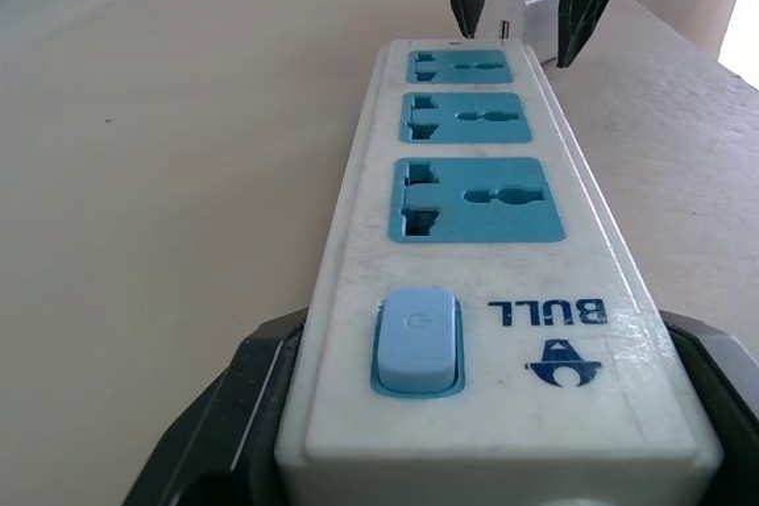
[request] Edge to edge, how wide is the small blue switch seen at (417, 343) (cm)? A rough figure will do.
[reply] About 1 centimeter
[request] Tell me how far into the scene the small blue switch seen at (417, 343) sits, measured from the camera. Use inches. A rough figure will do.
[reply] About 3 inches
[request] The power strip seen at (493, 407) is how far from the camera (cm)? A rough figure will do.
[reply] About 7 centimeters
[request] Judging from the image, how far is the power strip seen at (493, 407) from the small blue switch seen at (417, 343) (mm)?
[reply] About 13 millimeters
